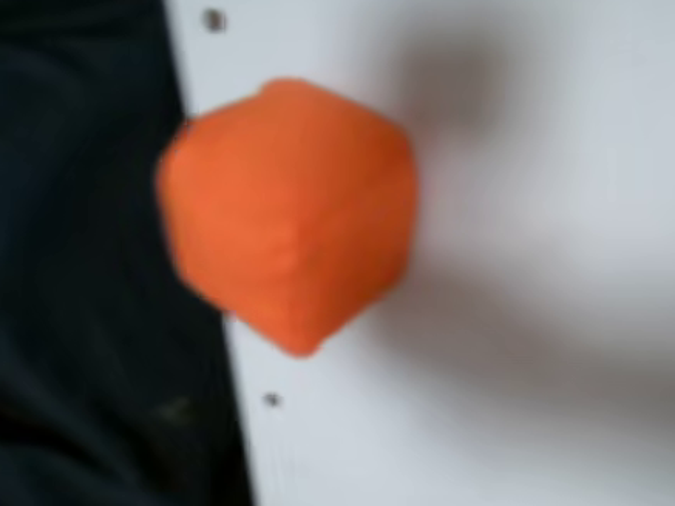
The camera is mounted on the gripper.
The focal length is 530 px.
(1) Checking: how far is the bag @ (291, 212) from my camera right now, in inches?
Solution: 5.7in
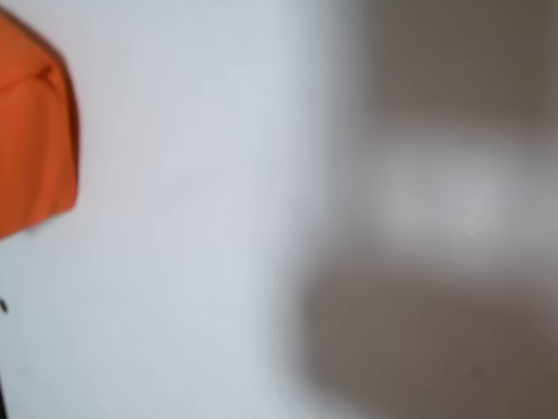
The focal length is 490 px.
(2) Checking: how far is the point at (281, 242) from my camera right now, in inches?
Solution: 4.7in
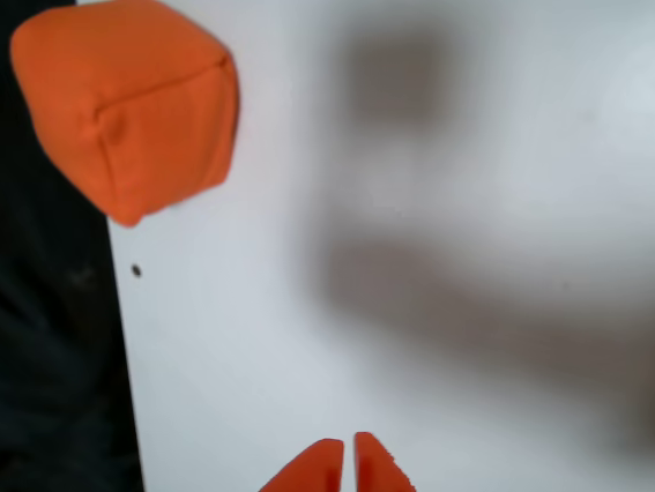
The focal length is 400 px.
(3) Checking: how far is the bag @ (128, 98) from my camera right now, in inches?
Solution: 5.1in
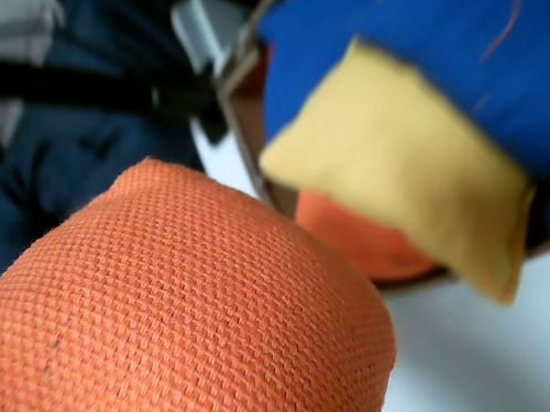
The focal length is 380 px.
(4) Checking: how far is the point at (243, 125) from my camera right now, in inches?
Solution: 11.7in
